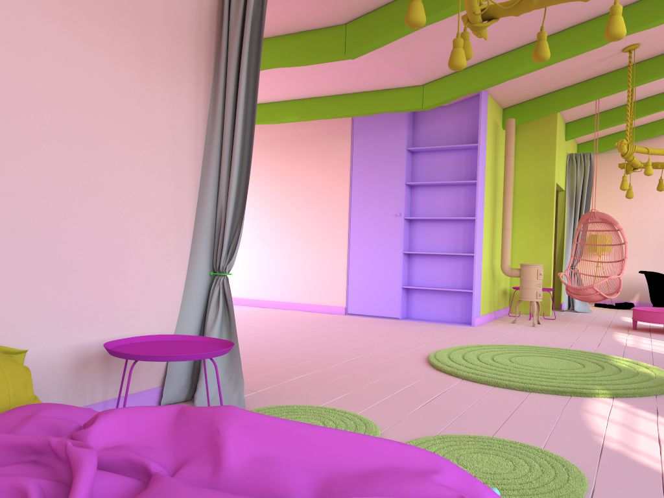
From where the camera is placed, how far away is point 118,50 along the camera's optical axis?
2961 mm

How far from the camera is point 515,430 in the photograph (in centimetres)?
304

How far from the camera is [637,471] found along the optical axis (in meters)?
2.52

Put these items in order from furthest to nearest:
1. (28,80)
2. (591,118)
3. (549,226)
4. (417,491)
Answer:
(591,118) → (549,226) → (28,80) → (417,491)

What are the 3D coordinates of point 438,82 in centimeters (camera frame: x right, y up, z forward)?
(126, 204, 678)

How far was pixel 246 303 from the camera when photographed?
9.06 meters

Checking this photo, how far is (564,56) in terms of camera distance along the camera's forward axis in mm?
6156

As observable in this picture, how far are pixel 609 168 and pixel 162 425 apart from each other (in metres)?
11.9

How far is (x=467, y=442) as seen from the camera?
2.74 metres

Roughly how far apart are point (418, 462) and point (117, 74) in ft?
8.16

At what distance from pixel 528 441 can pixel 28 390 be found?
7.44ft

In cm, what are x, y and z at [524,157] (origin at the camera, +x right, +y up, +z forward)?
(308, 156, 919)

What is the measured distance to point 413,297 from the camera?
315 inches

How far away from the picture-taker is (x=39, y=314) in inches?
103

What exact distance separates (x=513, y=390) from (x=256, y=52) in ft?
9.24

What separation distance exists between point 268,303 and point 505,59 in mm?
4796

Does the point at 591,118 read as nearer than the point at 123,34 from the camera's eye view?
No

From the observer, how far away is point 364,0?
4781mm

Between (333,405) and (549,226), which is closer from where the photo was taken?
(333,405)

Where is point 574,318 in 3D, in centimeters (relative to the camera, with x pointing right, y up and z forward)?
(374, -96, 888)

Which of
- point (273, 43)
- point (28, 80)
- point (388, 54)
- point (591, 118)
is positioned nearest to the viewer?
point (28, 80)

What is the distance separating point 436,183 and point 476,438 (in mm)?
5267

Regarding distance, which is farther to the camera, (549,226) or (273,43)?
(549,226)
